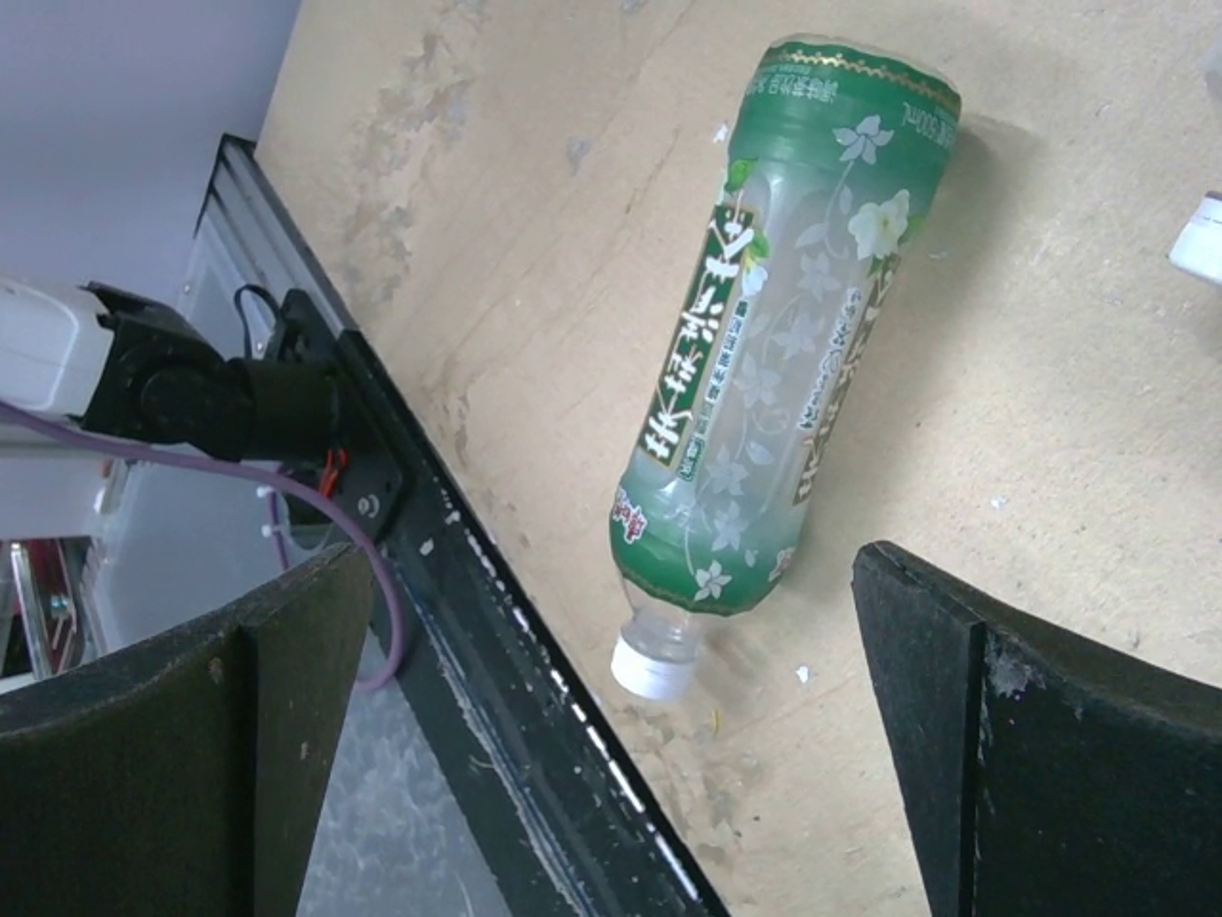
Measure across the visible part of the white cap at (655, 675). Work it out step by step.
True size ≈ 2.8 cm
Opposite edges: (612, 661), (686, 686)
Apparent size = √((686 - 612)² + (686 - 661)²) = 78 px
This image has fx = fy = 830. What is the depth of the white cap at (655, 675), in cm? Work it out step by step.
Depth = focal length × true size / apparent size = 830 × 2.8 / 78 = 29.8 cm
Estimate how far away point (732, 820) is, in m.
0.324
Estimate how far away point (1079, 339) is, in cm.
23.8
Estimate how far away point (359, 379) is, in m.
0.517
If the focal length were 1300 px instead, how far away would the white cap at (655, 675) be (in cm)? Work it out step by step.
Depth = focal length × true size / apparent size = 1300 × 2.8 / 78 = 46.7 cm
